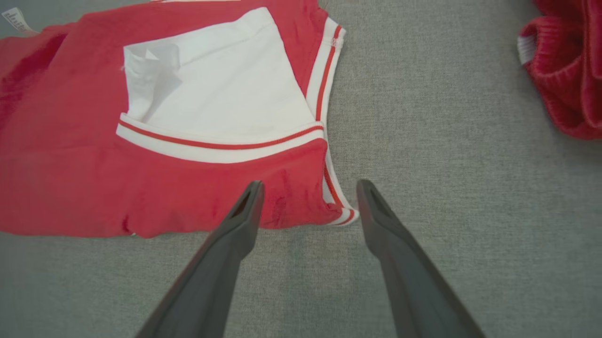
the spot at pixel (273, 75) distance from viewpoint (centimeters): 17.2
the spot at pixel (113, 31) distance from viewpoint (centimeters): 20.5
greater camera distance (the spot at pixel (108, 84), the spot at pixel (265, 285)): spot at pixel (108, 84)
range to the spot at pixel (198, 304) (centimeters): 5.8
lens-to-spot at pixel (157, 263) distance (centimeters): 17.0
estimated 3D distance, the spot at pixel (273, 75) to the spot at pixel (198, 304) (centimeters): 15.4
the spot at pixel (244, 168) depth (centimeters): 15.2
the spot at pixel (108, 84) to the spot at pixel (265, 285) straight line (centimeters): 22.5
